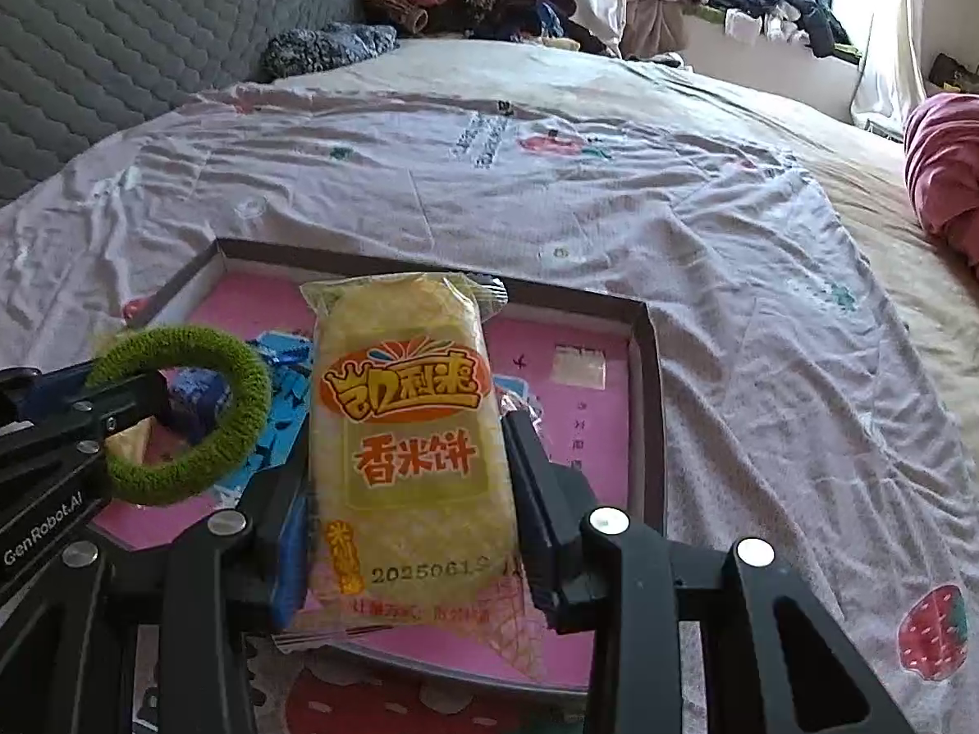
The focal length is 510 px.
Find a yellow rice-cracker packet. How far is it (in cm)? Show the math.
Location: (408, 458)
Edges: (310, 451), (503, 446)
Size in pixels = sqrt((503 - 310)^2 + (451 - 446)^2) = 193 px
Real size ≈ 3.8 cm
Distance from the camera = focal length * real size / size in pixels = 510 * 3.8 / 193 = 10.0 cm
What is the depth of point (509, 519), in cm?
8.4
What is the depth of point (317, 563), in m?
0.082
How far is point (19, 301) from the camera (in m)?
0.341
